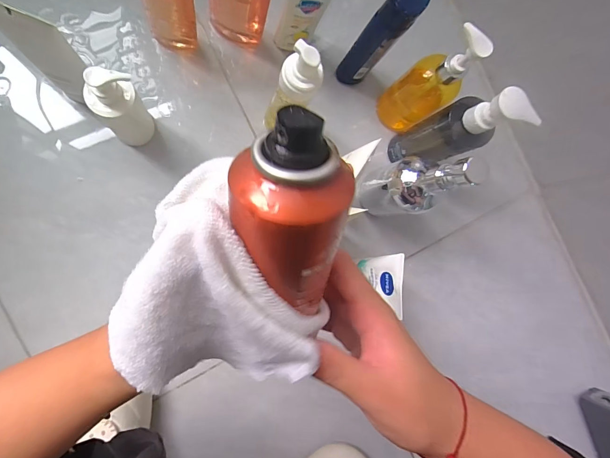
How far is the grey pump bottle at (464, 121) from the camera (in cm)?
43.3
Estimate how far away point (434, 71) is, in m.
0.420
